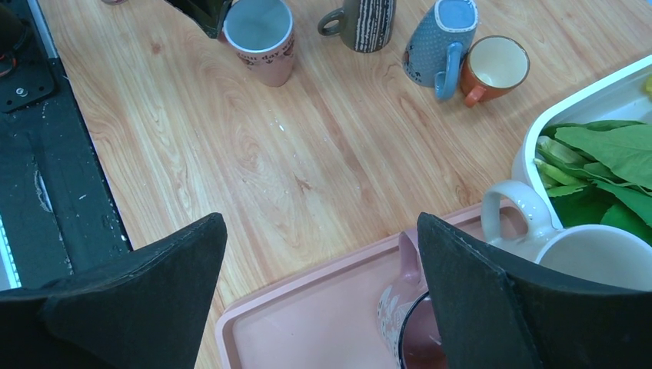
**Question:** Pick the striped dark mug at (370, 24) as your reference: is the orange cup at (496, 66) to the left or to the right in the frame?
**Answer:** right

**Question:** quick one: does the striped dark mug at (370, 24) move right or left to get to the white mug at (583, 253)?
**Answer:** right

**Question:** Work out the camera-relative left/right, up/down and forward/back move that takes the striped dark mug at (370, 24) to the spot where the blue mug at (449, 39) is. Use millimetres. Use signs: + is right and down and forward.
**Answer:** [74, 34, -39]

**Question:** Is the white mug at (583, 253) a place that the striped dark mug at (370, 24) reaches by moving closer to the camera or farther from the camera?
**Answer:** closer

**Question:** To reach the striped dark mug at (370, 24) in this image, which way should the white mug at (583, 253) go vertically?
**Answer:** up

